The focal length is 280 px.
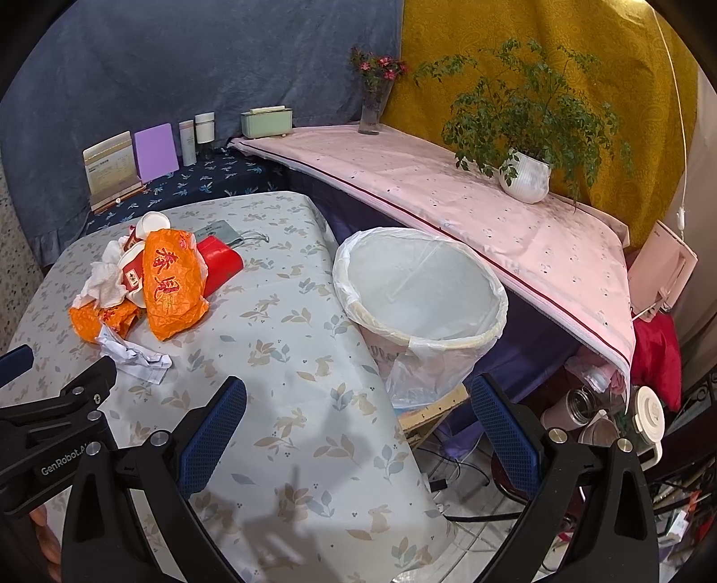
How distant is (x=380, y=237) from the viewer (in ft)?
1.46

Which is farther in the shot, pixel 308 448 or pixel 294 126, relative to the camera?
pixel 294 126

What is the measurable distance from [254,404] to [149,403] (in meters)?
0.12

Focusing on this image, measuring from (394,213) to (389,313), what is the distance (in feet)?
0.65

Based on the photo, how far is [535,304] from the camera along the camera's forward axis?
37.0 cm

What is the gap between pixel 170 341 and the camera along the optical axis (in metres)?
0.27

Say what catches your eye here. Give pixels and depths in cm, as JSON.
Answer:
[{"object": "plastic liner", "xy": [421, 291], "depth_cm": 52.3}, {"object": "crumpled white receipt", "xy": [134, 357], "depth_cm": 20.1}]

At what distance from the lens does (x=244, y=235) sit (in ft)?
1.42

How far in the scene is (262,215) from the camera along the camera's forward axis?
491mm

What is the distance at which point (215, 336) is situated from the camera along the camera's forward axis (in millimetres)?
282

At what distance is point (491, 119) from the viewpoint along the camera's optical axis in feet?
1.86

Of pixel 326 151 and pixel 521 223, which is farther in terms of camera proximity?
pixel 326 151

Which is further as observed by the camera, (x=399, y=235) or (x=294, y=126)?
(x=294, y=126)

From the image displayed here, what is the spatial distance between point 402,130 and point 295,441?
136.2 centimetres

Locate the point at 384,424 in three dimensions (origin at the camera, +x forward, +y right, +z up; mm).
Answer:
(234, 22, -110)

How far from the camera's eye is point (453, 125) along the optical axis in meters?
0.66

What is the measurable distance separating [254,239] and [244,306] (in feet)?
0.51

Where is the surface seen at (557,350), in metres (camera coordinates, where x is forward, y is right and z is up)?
(0.514, 0.451, -0.113)
